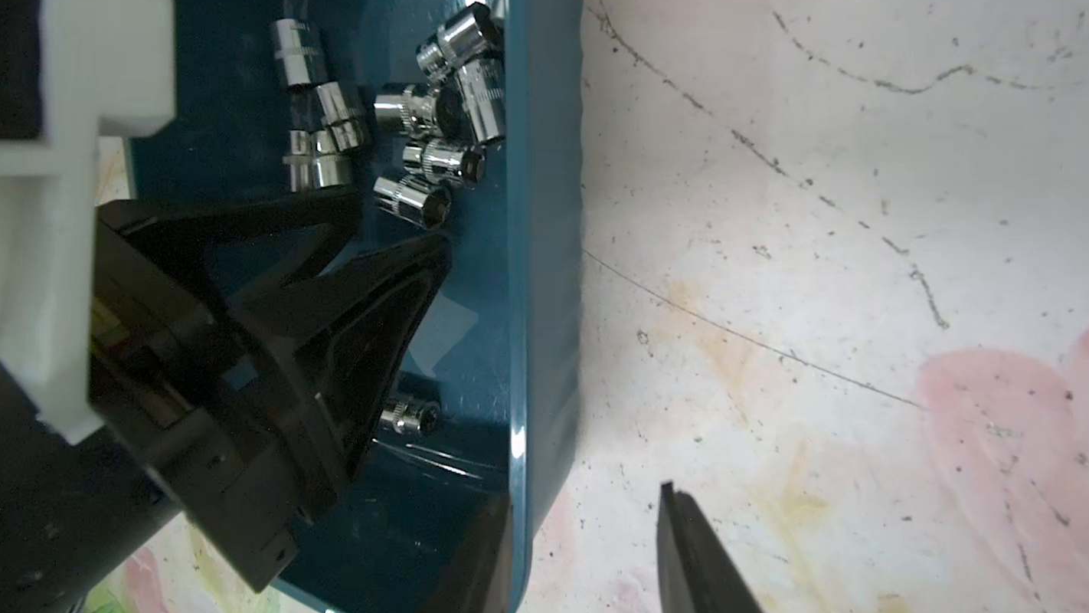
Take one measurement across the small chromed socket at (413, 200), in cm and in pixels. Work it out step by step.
Physical size ≈ 3.1 cm
Opposite edges: (373, 188), (449, 211)
Size in pixels = √((449 − 373)² + (211 − 188)²) = 79 px
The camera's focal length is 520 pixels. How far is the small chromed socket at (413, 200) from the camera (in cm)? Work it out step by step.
Distance from the camera = focal length × physical size ÷ size in pixels = 520 × 3.1 ÷ 79 = 20.4 cm
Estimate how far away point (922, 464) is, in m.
0.157
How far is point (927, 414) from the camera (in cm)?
15.5
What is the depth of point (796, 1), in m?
0.153
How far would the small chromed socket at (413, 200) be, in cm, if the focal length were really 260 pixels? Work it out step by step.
Distance from the camera = focal length × physical size ÷ size in pixels = 260 × 3.1 ÷ 79 = 10.2 cm
